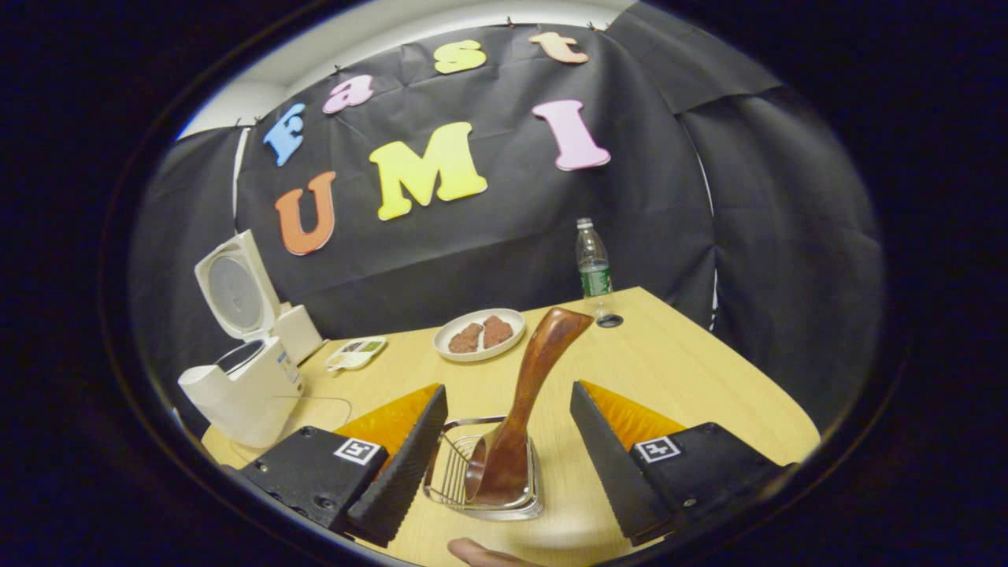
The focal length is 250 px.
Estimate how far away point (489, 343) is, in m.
0.498
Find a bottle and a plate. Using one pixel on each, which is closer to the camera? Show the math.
Bottle: pixel (589, 250), depth ≈ 46.8 cm
Plate: pixel (509, 316), depth ≈ 60.8 cm
Depths: 46.8 < 60.8
Closer: bottle
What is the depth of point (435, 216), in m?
0.721
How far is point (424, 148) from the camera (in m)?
0.667
